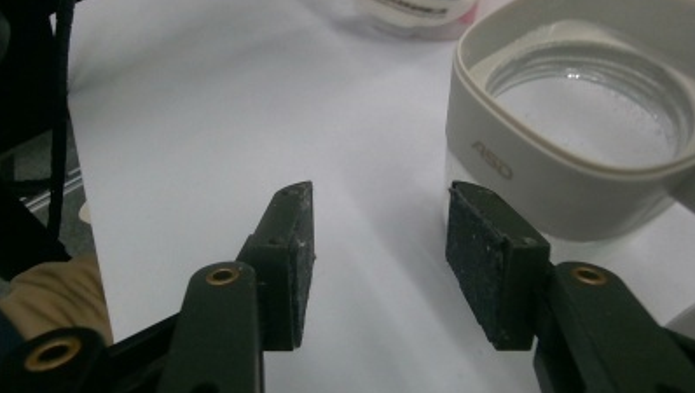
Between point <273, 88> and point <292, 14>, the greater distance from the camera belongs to point <292, 14>.
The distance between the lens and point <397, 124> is 242 mm.
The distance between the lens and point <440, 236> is 196 mm.
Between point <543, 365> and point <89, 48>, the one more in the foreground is point <543, 365>.
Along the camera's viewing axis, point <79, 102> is 316 mm out.
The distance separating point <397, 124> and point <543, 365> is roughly 189 mm.
